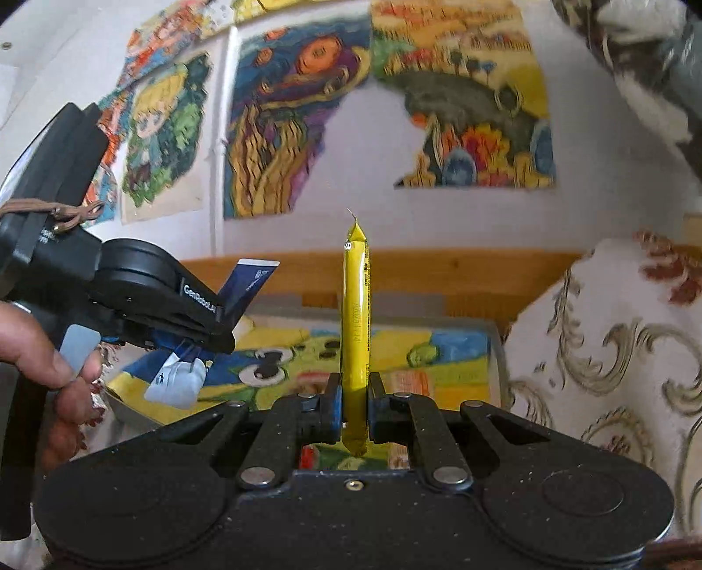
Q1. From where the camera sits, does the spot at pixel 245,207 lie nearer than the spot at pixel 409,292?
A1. No

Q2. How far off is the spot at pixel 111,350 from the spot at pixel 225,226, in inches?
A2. 11.6 inches

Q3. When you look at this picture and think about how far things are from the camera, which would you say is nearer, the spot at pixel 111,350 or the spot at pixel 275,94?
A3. The spot at pixel 111,350

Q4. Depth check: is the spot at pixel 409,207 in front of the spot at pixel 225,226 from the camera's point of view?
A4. Yes

